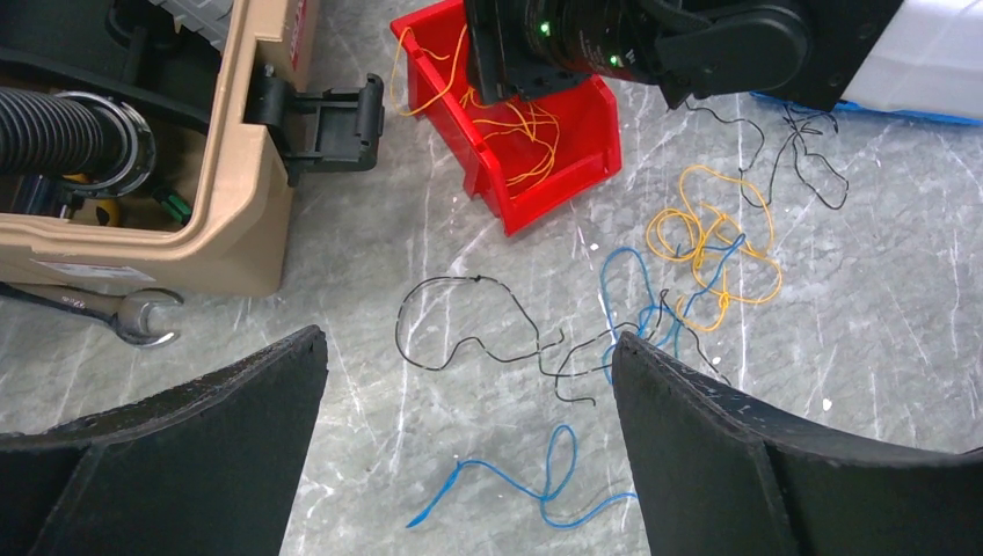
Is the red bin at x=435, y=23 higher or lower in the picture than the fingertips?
Higher.
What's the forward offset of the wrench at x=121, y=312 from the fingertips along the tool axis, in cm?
13.0 centimeters.
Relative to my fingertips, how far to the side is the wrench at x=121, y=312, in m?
Left 0.268 meters.
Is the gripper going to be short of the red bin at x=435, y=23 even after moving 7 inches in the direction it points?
Yes.
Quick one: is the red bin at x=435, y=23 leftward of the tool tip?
Yes.
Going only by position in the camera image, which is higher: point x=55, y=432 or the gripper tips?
The gripper tips.
